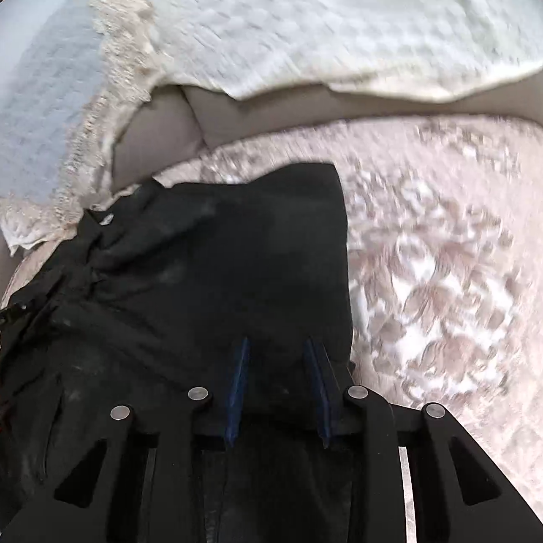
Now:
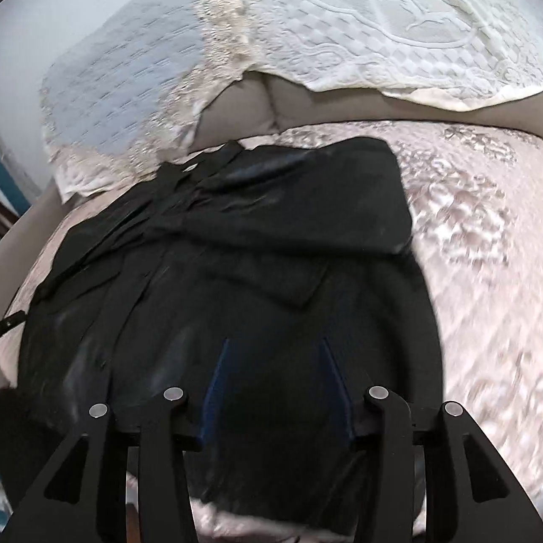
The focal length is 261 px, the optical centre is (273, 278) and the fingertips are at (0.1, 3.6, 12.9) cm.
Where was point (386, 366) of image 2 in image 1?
out of view
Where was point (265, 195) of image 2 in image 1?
[163, 274]
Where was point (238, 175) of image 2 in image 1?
[131, 248]
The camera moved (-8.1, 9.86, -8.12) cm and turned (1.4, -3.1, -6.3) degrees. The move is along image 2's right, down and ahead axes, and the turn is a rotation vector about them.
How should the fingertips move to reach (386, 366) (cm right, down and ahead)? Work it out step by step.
In image 1: out of view, so can't triangulate
Estimated depth ≈ 14.0 cm
Right of the camera ≈ 6.8 cm
Down from the camera ≈ 5.3 cm
From the fingertips = (right, down, depth) − fingertips = (6.8, 5.3, 14.0) − (0.1, 3.6, 12.9) = (6.7, 1.7, 1.1) cm
Is that point where the fingertips would close? no
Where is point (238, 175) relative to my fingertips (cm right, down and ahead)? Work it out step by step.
In image 1: (131, 248)
Lens distortion: too large to triangulate
Estimated depth ≈ 32.9 cm
Right of the camera ≈ -4.7 cm
Down from the camera ≈ -13.8 cm
From the fingertips = (right, down, depth) − fingertips = (-4.7, -13.8, 32.9) − (0.1, 3.6, 12.9) = (-4.8, -17.4, 20.0) cm
Is that point where the fingertips would close? no
